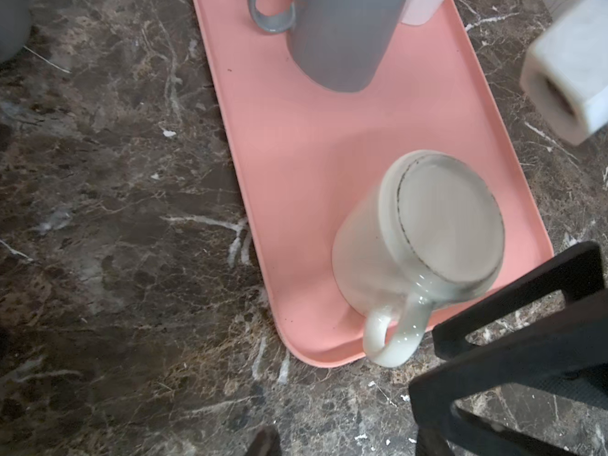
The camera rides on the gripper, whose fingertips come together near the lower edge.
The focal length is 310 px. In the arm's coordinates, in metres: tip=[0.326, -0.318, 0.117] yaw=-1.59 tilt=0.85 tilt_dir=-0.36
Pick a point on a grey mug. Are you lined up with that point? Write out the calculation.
Grey mug: at (341, 27)
Where the gripper would land if lowered straight down: (282, 415)
Gap right in the image ≈ 0.017 m
Gap up in the image ≈ 0.240 m
Image right, in the arm's axes = (cos(yaw), sin(yaw)) = (cos(-1.59), sin(-1.59)) = (-0.019, -1.000)
Image up, in the arm's axes = (-sin(yaw), cos(yaw)) = (1.000, -0.019)
Move = gap right * image right + gap up * image up = 0.017 * (-0.019, -1.000) + 0.240 * (1.000, -0.019) = (0.240, -0.022) m
Goal = tip + move = (0.326, -0.318) + (0.240, -0.022) = (0.566, -0.340) m
Length of the move = sqrt(0.240^2 + (-0.022)^2) = 0.241 m
Lined up (within 0.02 m)? 0.241 >= 0.02, so no
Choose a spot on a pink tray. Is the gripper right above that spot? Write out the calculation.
Pink tray: at (316, 142)
Where the gripper would land if lowered straight down: (282, 415)
Gap right in the image ≈ 0.014 m
Gap up in the image ≈ 0.184 m
Image right, in the arm's axes = (cos(yaw), sin(yaw)) = (cos(-1.59), sin(-1.59)) = (-0.019, -1.000)
Image up, in the arm's axes = (-sin(yaw), cos(yaw)) = (1.000, -0.019)
Move = gap right * image right + gap up * image up = 0.014 * (-0.019, -1.000) + 0.184 * (1.000, -0.019) = (0.184, -0.017) m
Goal = tip + move = (0.326, -0.318) + (0.184, -0.017) = (0.510, -0.335) m
Length of the move = sqrt(0.184^2 + (-0.017)^2) = 0.185 m
Lined up (within 0.02 m)? 0.185 >= 0.02, so no
